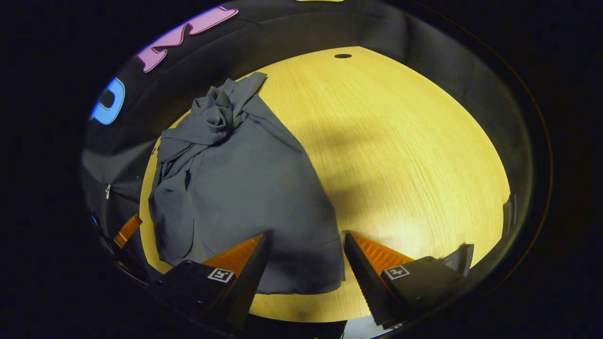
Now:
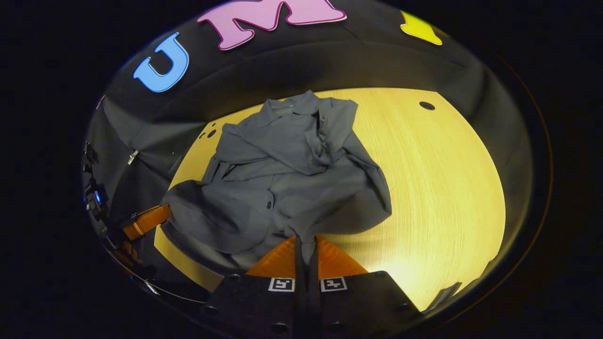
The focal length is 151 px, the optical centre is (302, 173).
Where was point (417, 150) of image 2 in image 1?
[326, 91]
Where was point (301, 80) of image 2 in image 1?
[218, 73]
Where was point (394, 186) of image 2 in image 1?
[297, 129]
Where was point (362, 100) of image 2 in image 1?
[275, 71]
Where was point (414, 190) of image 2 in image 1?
[325, 126]
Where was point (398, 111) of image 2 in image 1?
[309, 68]
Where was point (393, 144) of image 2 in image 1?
[297, 94]
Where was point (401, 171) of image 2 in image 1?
[305, 113]
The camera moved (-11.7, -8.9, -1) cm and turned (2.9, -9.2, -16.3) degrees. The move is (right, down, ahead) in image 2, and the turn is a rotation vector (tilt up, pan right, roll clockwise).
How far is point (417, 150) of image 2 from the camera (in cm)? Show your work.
Match in image 1: (326, 91)
Lens distortion: too large to triangulate
Depth: about 25.8 cm
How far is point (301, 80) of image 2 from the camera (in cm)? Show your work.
Match in image 1: (218, 73)
Lens distortion: too large to triangulate
Depth: about 43.4 cm
